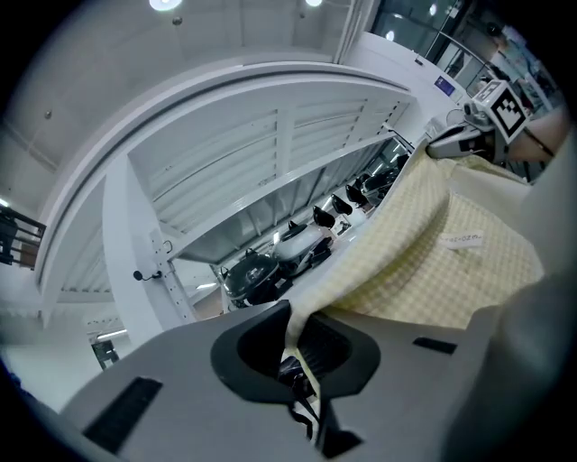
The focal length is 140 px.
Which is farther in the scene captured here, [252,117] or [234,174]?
[234,174]

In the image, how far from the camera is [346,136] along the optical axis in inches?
98.66

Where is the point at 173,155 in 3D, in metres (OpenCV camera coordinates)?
(-1.071, -0.725, 0.948)

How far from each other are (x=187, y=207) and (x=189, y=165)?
0.651 m

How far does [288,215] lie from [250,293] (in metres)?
0.823

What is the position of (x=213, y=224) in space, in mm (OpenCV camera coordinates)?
(-308, -36, 520)

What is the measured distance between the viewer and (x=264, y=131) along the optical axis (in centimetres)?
140.2

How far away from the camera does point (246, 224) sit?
771 mm

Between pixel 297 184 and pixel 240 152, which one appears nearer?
pixel 297 184

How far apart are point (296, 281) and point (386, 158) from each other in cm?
547.4

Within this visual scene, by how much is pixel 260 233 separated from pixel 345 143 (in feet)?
10.241

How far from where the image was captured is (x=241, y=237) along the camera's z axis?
0.913 metres

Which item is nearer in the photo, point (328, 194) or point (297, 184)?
point (297, 184)

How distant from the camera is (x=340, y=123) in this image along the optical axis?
199.7cm

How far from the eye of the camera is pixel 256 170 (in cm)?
192.0

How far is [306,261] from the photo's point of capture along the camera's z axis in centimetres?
60.8

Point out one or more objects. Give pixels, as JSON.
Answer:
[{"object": "cloth", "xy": [433, 263]}]

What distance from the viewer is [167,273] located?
0.444m
